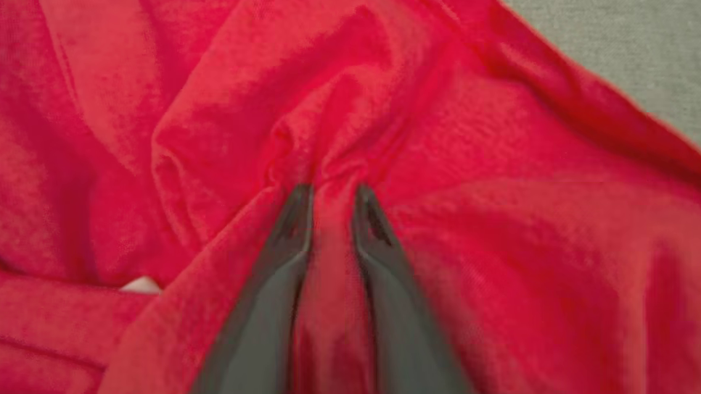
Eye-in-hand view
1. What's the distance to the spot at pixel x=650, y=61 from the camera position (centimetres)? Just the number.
12.5
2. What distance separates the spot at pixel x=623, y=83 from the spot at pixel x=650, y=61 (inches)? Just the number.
0.6
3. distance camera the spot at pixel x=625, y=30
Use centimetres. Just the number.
12.8
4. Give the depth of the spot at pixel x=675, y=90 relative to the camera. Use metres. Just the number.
0.122
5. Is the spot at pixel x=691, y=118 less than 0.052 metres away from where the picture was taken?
No.
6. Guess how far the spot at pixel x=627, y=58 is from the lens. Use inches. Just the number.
4.9
